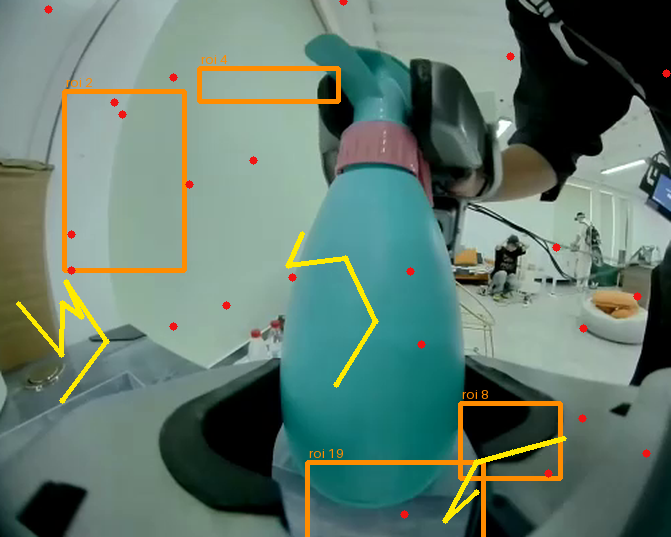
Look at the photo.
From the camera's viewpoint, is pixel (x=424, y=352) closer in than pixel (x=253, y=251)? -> Yep
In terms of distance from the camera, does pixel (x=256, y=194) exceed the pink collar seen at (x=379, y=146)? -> Yep
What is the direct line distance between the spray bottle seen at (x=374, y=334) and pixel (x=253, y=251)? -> 824mm
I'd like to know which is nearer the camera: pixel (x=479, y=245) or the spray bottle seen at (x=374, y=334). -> The spray bottle seen at (x=374, y=334)
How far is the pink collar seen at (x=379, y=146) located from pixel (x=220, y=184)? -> 710mm
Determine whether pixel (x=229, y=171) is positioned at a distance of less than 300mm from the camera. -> Nope
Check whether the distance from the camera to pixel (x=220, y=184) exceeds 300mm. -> Yep
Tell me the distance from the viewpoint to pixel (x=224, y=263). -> 675mm
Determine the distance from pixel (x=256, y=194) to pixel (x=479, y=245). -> 4556mm
